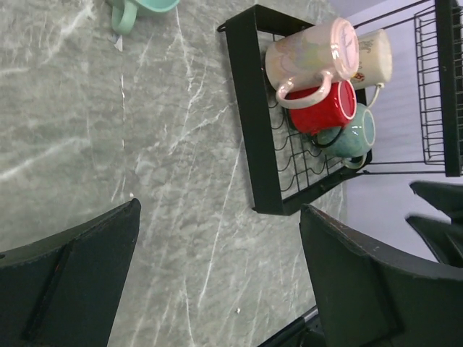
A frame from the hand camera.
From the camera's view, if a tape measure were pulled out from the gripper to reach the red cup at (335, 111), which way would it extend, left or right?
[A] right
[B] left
A
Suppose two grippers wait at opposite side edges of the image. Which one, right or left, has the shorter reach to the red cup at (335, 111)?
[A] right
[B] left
A
